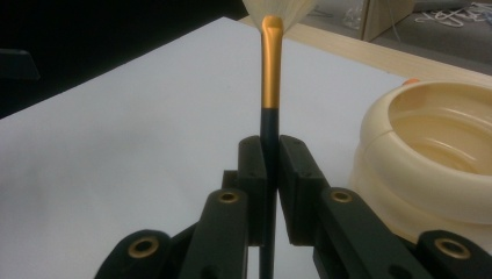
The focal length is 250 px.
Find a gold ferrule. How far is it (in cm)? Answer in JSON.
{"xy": [272, 26], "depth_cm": 8.6}
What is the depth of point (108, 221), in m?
0.255
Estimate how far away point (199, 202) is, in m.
0.254
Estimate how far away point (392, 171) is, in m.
0.146
